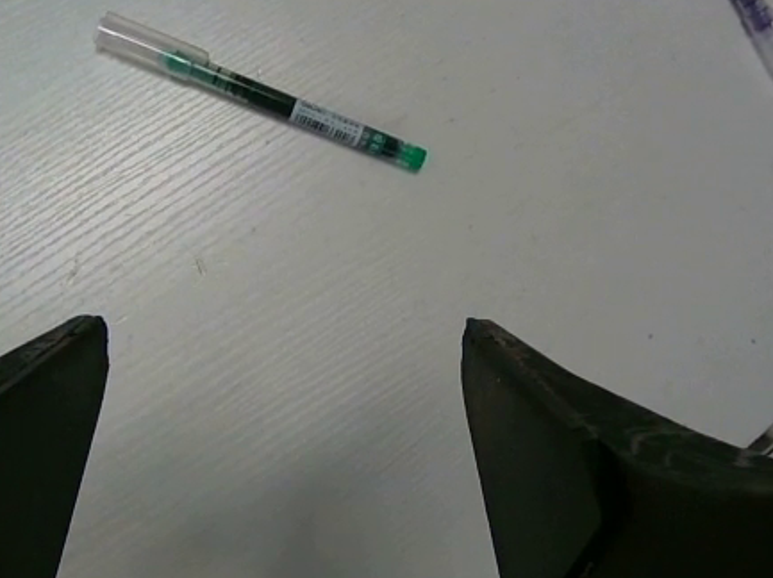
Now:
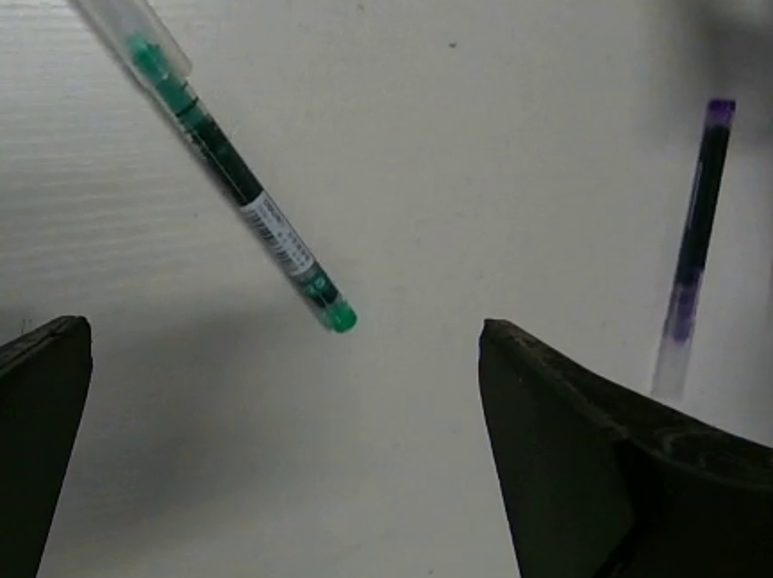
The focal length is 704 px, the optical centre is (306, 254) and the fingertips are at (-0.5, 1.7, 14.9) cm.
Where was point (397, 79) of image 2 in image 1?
out of view
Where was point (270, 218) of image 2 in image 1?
[313, 112]
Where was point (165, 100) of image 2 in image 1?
[199, 79]
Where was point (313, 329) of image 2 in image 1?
[393, 177]
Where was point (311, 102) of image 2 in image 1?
[296, 29]
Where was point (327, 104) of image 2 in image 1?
[308, 24]
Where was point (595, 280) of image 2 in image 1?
[634, 27]
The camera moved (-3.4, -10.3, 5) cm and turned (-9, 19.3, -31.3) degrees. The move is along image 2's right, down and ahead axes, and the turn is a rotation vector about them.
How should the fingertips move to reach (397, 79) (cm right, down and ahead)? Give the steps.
In image 1: out of view, so can't triangulate
Estimated depth ~ 23.2 cm
Right of the camera = (x - centre x) * depth / focal length = (397 - 306) * 23.2 / 704 = 3.0 cm
Down from the camera = (y - centre y) * depth / focal length = (79 - 254) * 23.2 / 704 = -5.8 cm
From the fingertips = (right, down, depth) - fingertips = (3.0, -5.8, 23.2) - (-0.5, 1.7, 14.9) = (3.5, -7.5, 8.3) cm
Between the fingers? no
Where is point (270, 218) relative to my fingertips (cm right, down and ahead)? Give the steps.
In image 1: (313, 112)
Lens distortion: small
Without the rotation = (313, 112) rotated by (9, -19.3, 31.3) degrees = (187, -50)
Shift in y = -50 - 218 = -268 px
Pixels from centre = -50 - 254 = -304 px
Depth = (focal length * move down - pixels from centre * move ahead) / shift = (704 * (-10.3) - (-304) * 5) / (-268) = (-7251.2 - (-1520)) / (-268) = -5731.2 / (-268) = 21.4 cm
Right of the camera = (x - centre x) * depth / focal length = (270 - 306) * 21.4 / 704 = -1.1 cm
Down from the camera = (y - centre y) * depth / focal length = (218 - 254) * 21.4 / 704 = -1.1 cm
From the fingertips = (right, down, depth) - fingertips = (-1.1, -1.1, 21.4) - (-0.5, 1.7, 14.9) = (-0.6, -2.8, 6.5) cm
Between the fingers? no
